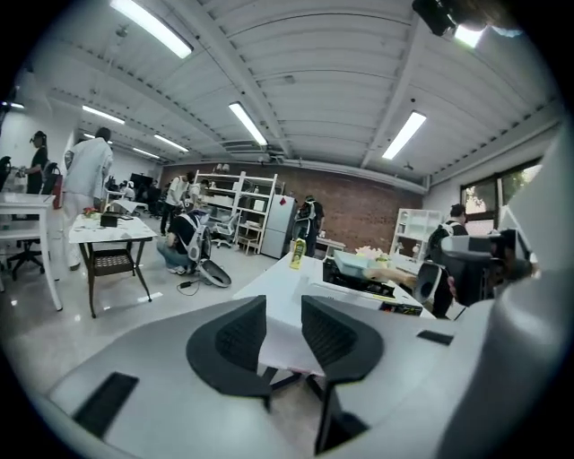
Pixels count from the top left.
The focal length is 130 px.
1. How much distance separates the camera from the spot at pixel (x=289, y=345)?
[1] 0.04 meters
[2] 0.07 meters
[3] 0.14 meters
[4] 0.26 meters
4
2. Camera distance of the spot at pixel (x=344, y=160)?
[1] 1.77 meters
[2] 3.41 meters
2
3. Which one's further back, the spot at pixel (x=199, y=290) or the spot at pixel (x=239, y=280)?
[1] the spot at pixel (x=239, y=280)
[2] the spot at pixel (x=199, y=290)
1
4. Range to the spot at pixel (x=377, y=172)?
[1] 2.92 meters
[2] 1.52 meters
[3] 0.79 meters
[4] 5.63 meters
1
5. What's the range from the camera to the spot at pixel (x=232, y=233)?
[1] 1.09 meters
[2] 2.32 meters
[3] 3.40 meters
[4] 1.59 meters
3
6. Range to the spot at pixel (x=282, y=192)?
[1] 7.84 meters
[2] 2.76 meters
[3] 5.54 meters
[4] 3.91 meters
4
7. How far would I have to move to get from the spot at pixel (x=344, y=160) to the spot at pixel (x=377, y=172) in a straight line?
[1] 0.97 meters
[2] 0.57 meters
1
